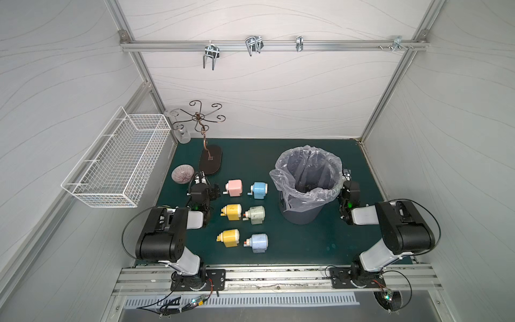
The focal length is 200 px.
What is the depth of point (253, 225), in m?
0.895
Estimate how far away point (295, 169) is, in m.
0.870
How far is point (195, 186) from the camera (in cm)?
76.0
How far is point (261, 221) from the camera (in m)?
0.869
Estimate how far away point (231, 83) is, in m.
0.977
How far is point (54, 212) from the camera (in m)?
0.510
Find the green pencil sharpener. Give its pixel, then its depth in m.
(256, 214), 0.834 m
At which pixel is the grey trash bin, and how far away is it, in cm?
(303, 216), 89.9 cm
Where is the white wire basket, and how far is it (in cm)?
(116, 171), 69.7 cm
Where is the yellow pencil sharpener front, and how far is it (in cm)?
(230, 238), 78.1 cm
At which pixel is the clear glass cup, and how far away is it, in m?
(183, 135), 1.004 m
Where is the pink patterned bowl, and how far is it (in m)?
(181, 174), 1.051 m
